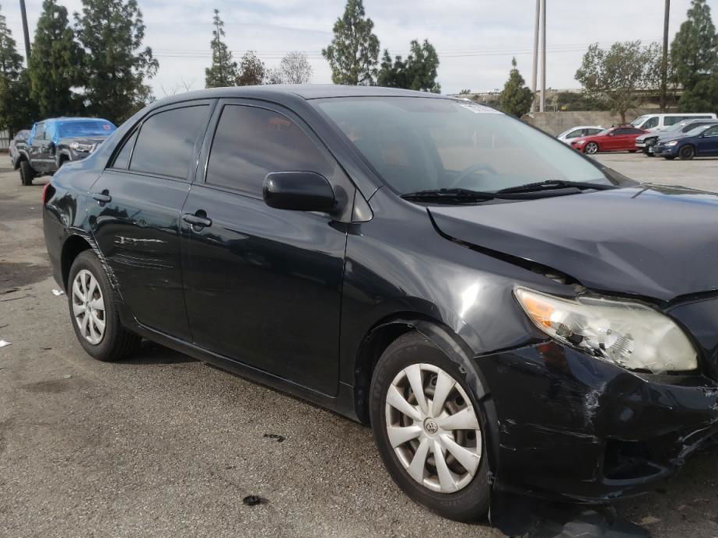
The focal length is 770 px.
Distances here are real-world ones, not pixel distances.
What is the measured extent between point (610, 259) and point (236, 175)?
197 centimetres

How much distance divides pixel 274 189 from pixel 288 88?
3.38 ft

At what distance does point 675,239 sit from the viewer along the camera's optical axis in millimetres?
2724

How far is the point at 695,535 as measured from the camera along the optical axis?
265 cm

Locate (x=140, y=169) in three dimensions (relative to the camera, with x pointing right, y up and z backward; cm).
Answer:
(-126, 58, -459)

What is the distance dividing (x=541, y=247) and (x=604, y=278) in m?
0.25

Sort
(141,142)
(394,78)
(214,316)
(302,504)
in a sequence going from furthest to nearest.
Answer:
(394,78) > (141,142) > (214,316) > (302,504)

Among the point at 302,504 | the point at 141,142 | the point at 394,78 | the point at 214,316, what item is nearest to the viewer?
the point at 302,504

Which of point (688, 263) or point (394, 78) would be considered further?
point (394, 78)

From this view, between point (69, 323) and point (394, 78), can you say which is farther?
point (394, 78)

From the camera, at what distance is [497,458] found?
102 inches

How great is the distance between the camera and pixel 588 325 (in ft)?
8.04

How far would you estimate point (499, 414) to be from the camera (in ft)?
8.45

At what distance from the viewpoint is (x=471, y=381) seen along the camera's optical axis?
8.64 ft

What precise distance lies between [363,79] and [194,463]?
145 ft

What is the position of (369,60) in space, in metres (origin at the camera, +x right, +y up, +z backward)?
(0.68, 12.42, -46.38)

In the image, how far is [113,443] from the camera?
3.73 m

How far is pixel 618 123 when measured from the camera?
1939 inches

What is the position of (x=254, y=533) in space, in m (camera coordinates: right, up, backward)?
(-0.38, -0.97, -2.85)

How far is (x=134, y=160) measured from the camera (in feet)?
15.3

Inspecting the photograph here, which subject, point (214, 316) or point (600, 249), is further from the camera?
point (214, 316)

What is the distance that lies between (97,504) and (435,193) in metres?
1.84

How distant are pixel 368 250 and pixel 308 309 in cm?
42
